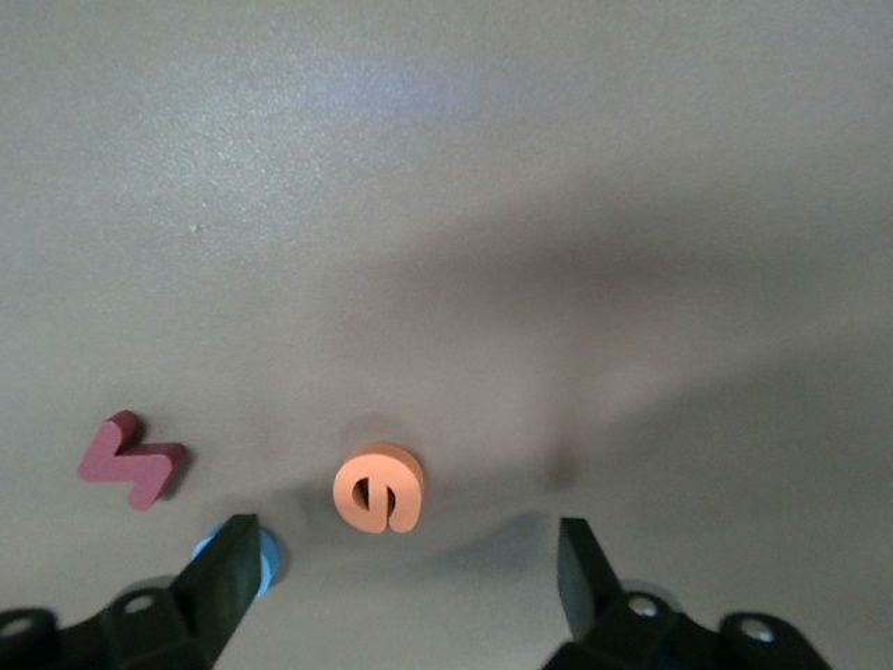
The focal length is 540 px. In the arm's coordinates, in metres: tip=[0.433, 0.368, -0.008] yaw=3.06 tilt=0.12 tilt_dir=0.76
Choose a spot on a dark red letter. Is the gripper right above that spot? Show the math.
Dark red letter: pixel (130, 461)
Going straight down, the gripper lands at: (415, 530)
Offset right in the image ≈ -0.082 m
Offset up in the image ≈ 0.026 m
Image right, in the arm's axes = (cos(yaw), sin(yaw)) = (cos(3.06), sin(3.06)) = (-0.997, 0.082)
Image up, in the arm's axes = (-sin(yaw), cos(yaw)) = (-0.082, -0.997)
Move = offset right · image right + offset up · image up = -0.082 · (-0.997, 0.082) + 0.026 · (-0.082, -0.997) = (0.080, -0.033) m
New position = tip + move = (0.433, 0.368) + (0.080, -0.033) = (0.513, 0.335) m
Distance to move = √(0.080² + (-0.033)²) = 0.087 m
Lined up (within 0.02 m)? 0.087 ≥ 0.02, so no
